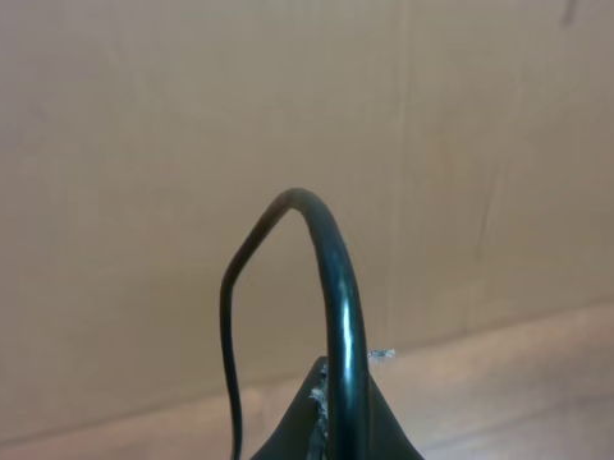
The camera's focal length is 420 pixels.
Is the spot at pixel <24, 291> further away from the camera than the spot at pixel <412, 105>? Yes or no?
Yes.
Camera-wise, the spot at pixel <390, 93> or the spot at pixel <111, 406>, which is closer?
The spot at pixel <390, 93>.
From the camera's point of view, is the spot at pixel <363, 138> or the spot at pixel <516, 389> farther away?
The spot at pixel <516, 389>.
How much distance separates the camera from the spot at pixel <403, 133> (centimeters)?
46.9cm.
